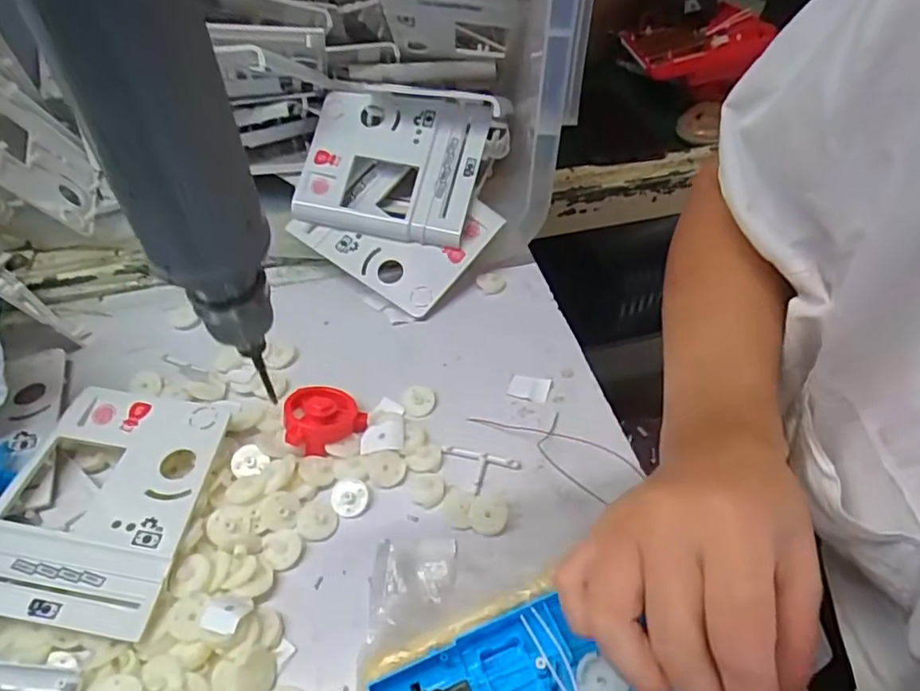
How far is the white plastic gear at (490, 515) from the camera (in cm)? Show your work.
Endpoints: (468, 515), (508, 515)
Physical span ~ 2.4 cm
Apparent span = 508 - 468 = 40 px
Focal length ~ 610 px
Depth = focal length * physical span / apparent span = 610 * 2.4 / 40 = 36.6 cm
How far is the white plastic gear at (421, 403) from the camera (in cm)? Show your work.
Endpoints: (401, 401), (436, 401)
Physical span ~ 2.4 cm
Apparent span = 436 - 401 = 35 px
Depth = focal length * physical span / apparent span = 610 * 2.4 / 35 = 41.8 cm
